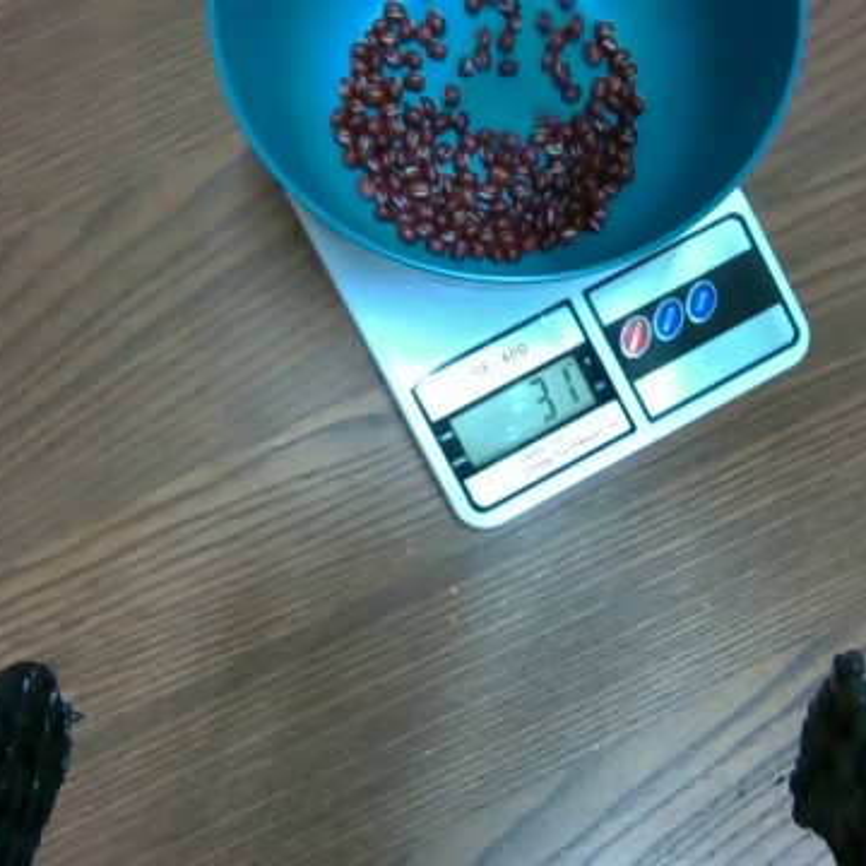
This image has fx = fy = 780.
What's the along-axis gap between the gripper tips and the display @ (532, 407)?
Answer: 7.7 in
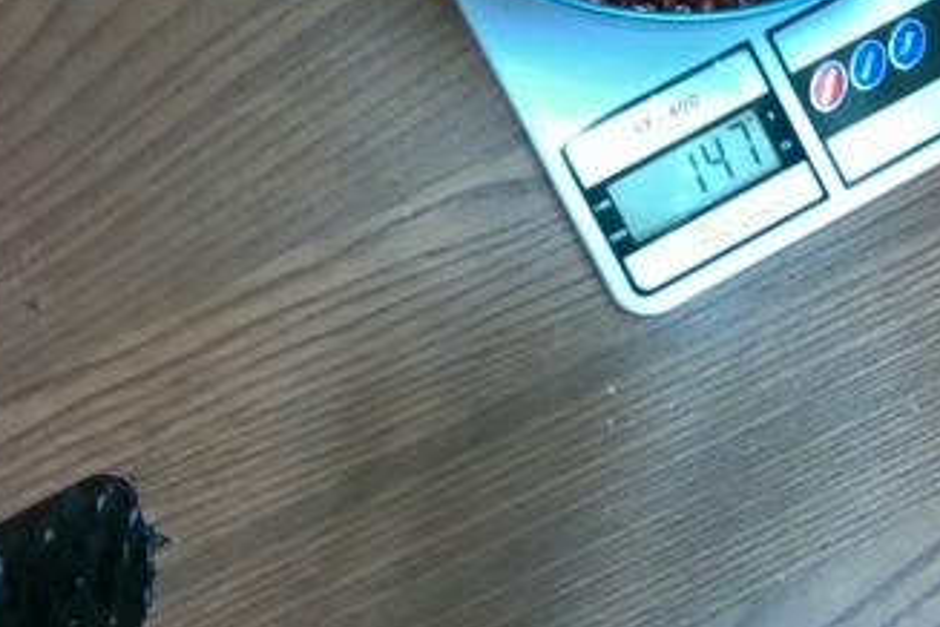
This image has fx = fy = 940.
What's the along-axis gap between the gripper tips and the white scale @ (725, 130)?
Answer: 7.9 in
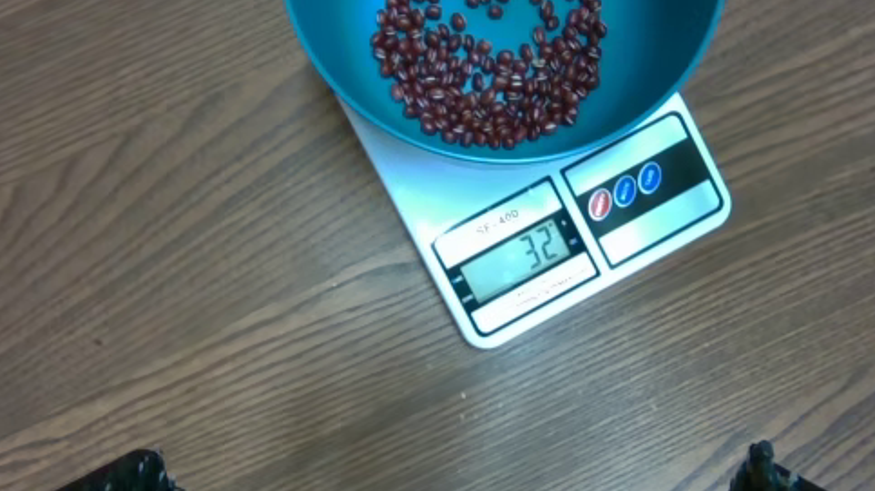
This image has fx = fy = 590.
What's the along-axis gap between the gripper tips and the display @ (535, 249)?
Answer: 7.8 in
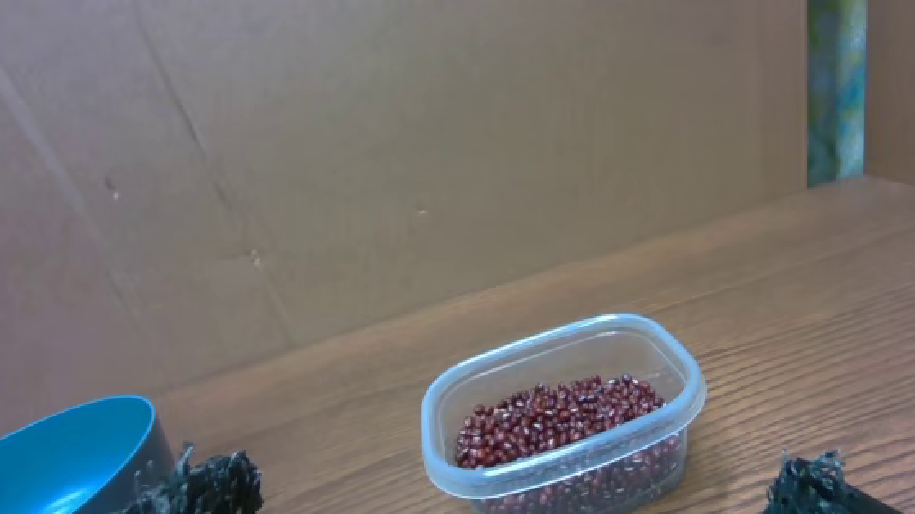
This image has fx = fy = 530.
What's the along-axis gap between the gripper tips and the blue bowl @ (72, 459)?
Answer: 8.6 in
